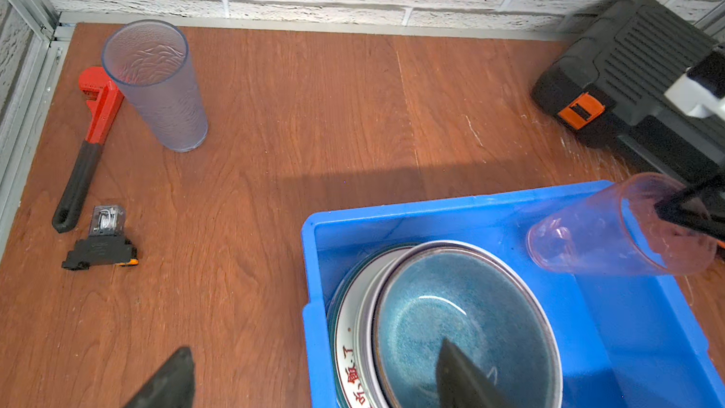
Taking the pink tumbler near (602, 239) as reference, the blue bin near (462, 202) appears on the left side in the photo.
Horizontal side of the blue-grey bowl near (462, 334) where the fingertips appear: left
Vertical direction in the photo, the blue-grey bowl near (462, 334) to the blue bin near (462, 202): up.
